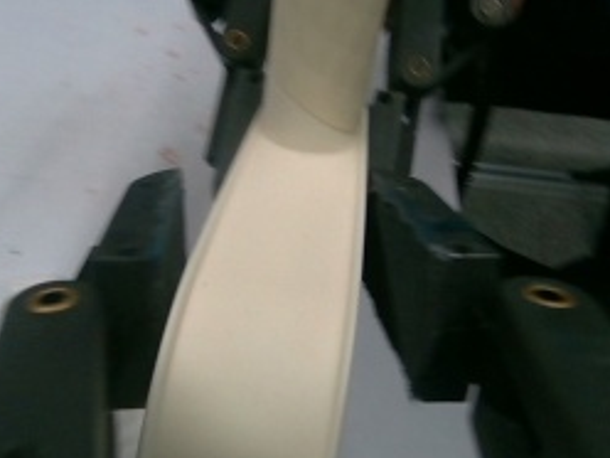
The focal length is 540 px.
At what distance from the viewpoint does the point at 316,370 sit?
0.074 meters

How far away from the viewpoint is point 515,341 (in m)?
0.070

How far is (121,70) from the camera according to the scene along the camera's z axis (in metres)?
0.341

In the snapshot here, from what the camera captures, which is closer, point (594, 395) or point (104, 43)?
point (594, 395)

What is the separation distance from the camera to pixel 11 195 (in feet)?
0.844

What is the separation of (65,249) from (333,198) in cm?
18.1

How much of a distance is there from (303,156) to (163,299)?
4.2 cm

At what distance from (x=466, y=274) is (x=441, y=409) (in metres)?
0.143

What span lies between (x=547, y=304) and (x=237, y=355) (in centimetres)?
4.3

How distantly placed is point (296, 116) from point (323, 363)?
5.2 centimetres

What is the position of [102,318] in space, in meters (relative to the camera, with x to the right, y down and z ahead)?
(-0.027, 0.012, 0.069)

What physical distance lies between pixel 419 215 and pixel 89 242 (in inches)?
7.52

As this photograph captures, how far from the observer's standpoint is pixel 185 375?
71mm

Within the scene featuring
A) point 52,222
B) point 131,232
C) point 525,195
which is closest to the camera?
point 131,232

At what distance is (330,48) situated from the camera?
10.1 centimetres

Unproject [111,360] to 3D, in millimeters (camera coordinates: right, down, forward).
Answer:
(-29, 20, 77)

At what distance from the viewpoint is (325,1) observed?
0.315ft

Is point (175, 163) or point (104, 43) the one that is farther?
point (104, 43)

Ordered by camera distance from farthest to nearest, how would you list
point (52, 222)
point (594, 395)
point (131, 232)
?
point (52, 222)
point (131, 232)
point (594, 395)

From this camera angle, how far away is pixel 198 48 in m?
0.365

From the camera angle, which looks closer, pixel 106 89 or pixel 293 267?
pixel 293 267

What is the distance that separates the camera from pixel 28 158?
0.277 m

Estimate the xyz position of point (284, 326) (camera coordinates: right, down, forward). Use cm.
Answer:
(-0.3, 1.4, 7.7)
